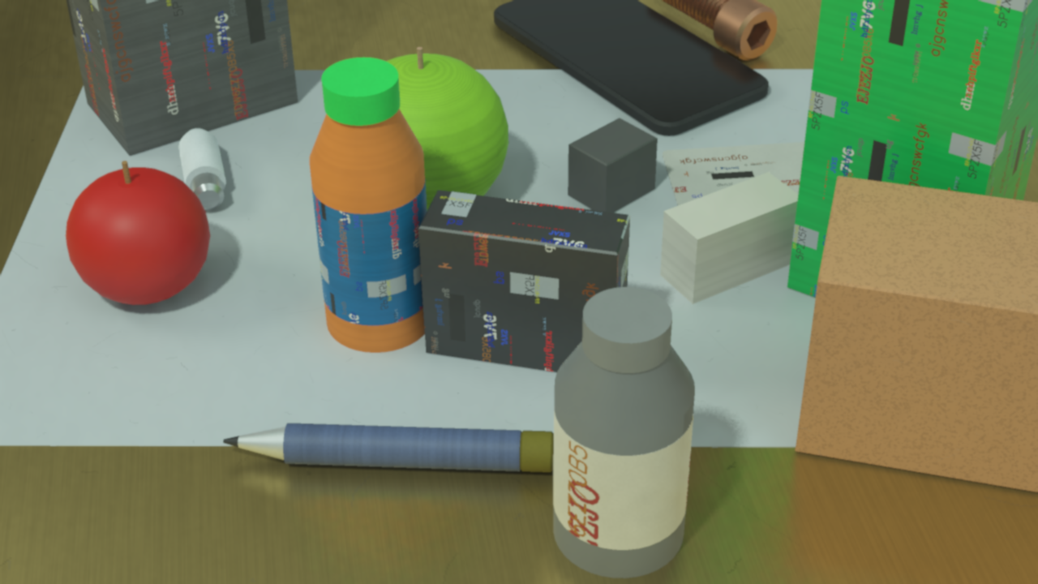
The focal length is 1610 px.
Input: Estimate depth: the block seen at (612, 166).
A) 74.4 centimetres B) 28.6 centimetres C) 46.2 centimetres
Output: A
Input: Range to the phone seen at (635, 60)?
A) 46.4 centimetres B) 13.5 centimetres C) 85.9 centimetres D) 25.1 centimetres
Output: C
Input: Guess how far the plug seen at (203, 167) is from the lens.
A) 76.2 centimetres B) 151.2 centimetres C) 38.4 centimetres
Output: A
